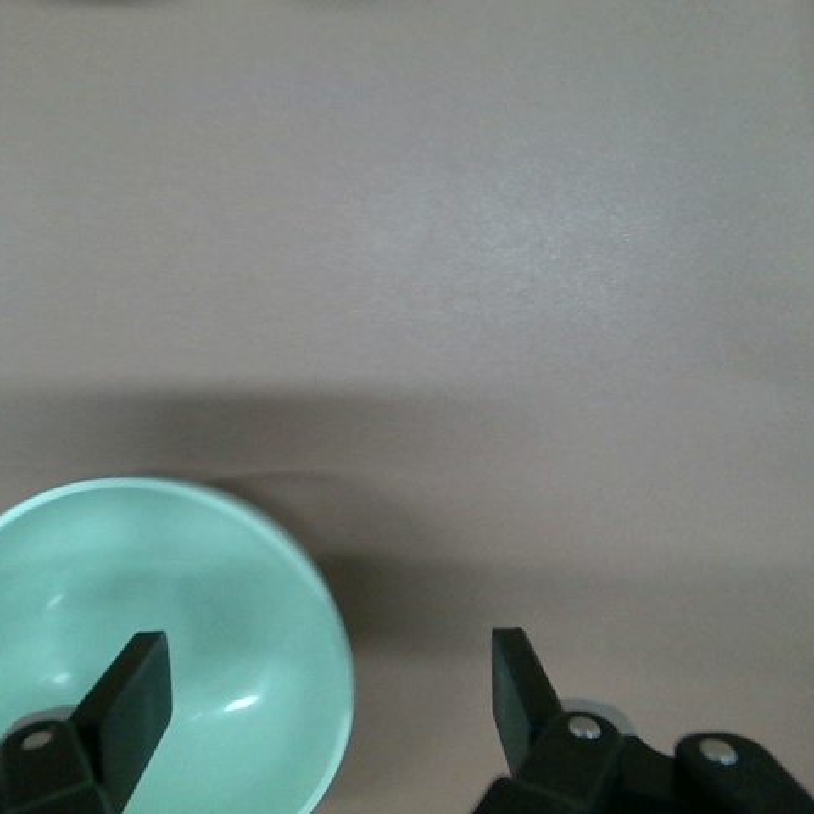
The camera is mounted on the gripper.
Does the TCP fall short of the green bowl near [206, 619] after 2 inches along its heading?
Yep
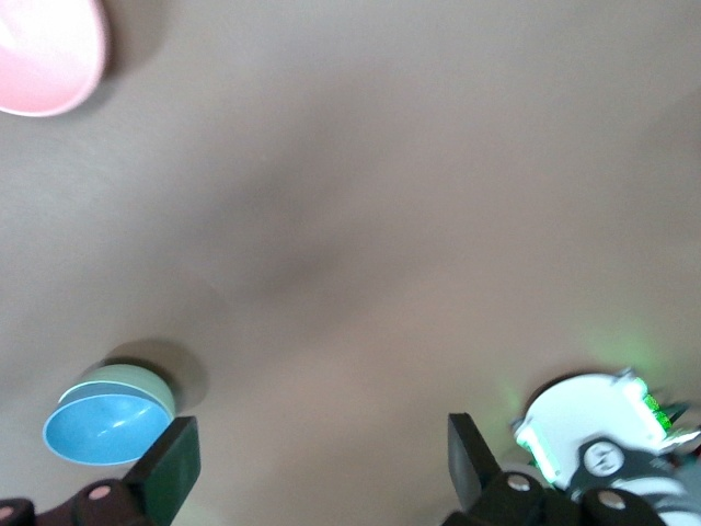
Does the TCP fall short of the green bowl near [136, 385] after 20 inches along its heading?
Nope
